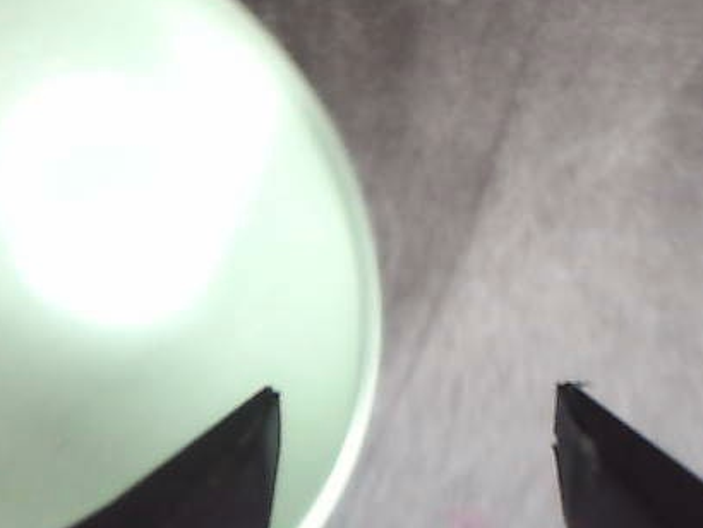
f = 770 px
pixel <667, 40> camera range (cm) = 16.0
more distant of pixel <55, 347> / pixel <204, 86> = pixel <55, 347>
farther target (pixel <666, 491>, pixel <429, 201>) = pixel <429, 201>
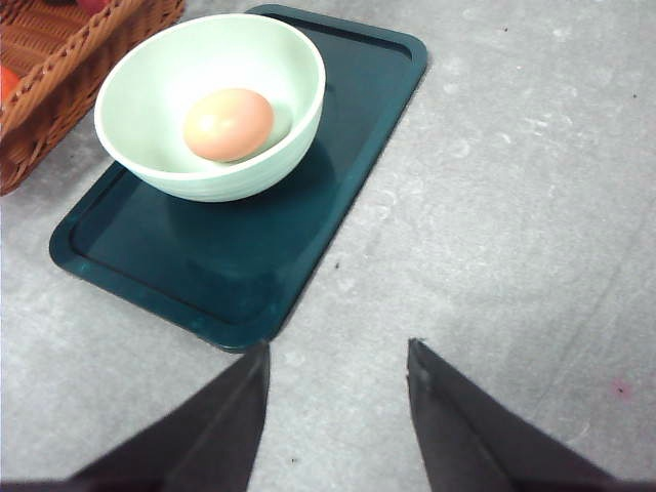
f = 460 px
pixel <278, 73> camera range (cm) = 30.3
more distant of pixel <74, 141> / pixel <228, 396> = pixel <74, 141>
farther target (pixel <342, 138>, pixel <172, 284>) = pixel <342, 138>
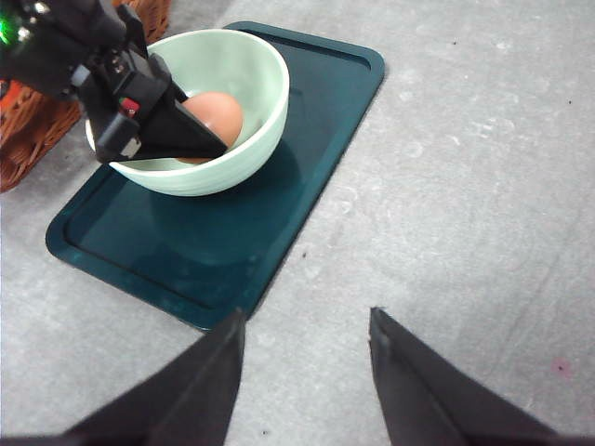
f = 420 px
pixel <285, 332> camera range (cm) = 25.3
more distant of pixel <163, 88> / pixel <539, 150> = pixel <539, 150>
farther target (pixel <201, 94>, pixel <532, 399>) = pixel <201, 94>
